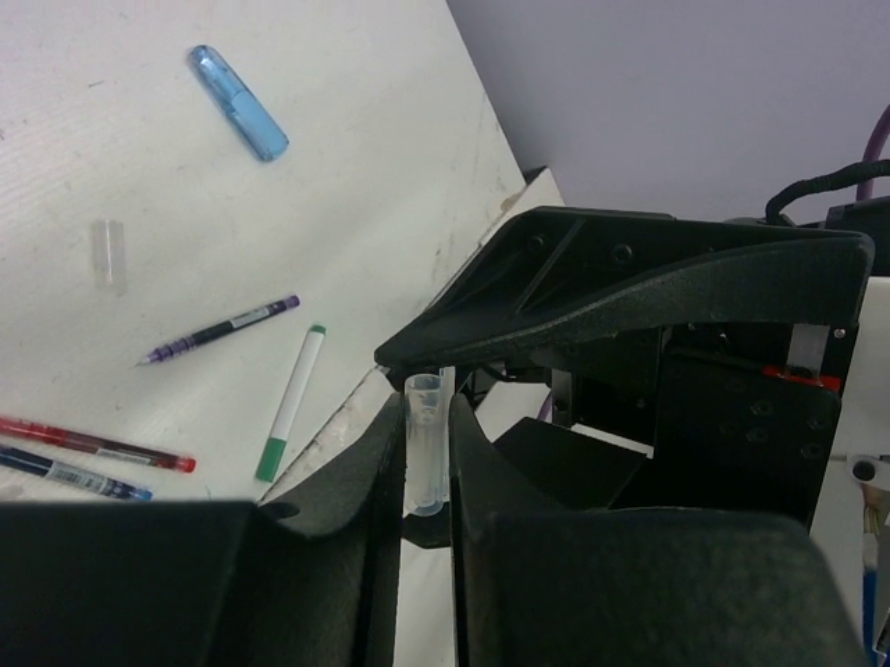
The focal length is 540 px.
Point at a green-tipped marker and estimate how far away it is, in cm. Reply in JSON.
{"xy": [276, 443], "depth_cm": 39.1}
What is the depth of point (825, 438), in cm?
15.8
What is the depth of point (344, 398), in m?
0.447
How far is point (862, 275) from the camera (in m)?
0.128
